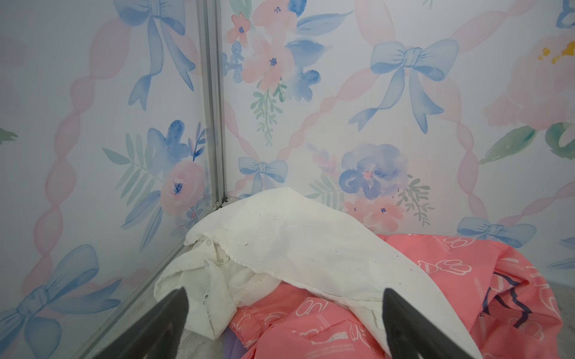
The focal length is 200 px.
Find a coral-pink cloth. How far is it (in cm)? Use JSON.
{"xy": [294, 324], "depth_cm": 20.7}
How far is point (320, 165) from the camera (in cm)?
50.6
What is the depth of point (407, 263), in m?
0.315
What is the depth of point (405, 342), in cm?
7.6
